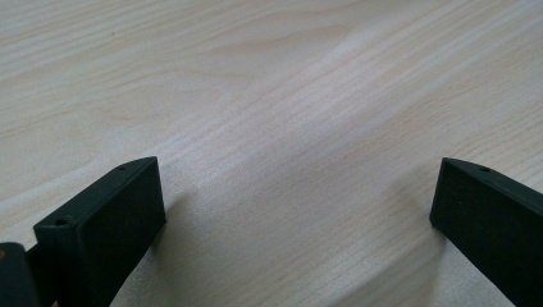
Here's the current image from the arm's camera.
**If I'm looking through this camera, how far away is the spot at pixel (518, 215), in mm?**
66 mm

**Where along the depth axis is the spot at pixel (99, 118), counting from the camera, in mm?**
150 mm

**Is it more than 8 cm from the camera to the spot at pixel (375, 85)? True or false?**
true

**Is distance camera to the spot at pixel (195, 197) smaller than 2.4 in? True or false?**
false

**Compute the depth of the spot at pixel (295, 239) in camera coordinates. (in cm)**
12 cm

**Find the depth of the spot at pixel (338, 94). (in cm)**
16 cm

